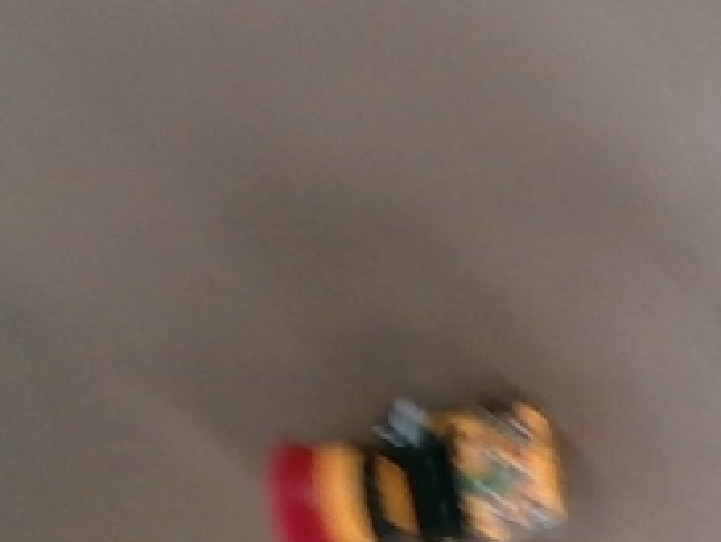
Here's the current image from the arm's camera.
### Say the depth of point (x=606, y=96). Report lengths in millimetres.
272 millimetres.

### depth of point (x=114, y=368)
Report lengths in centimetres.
32.2 centimetres.

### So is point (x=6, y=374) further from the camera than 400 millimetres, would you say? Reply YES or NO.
NO.

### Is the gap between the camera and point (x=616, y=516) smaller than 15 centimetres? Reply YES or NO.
NO.

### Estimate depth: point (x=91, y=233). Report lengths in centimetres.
32.0 centimetres.

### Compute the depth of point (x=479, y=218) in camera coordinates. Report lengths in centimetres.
28.5 centimetres.

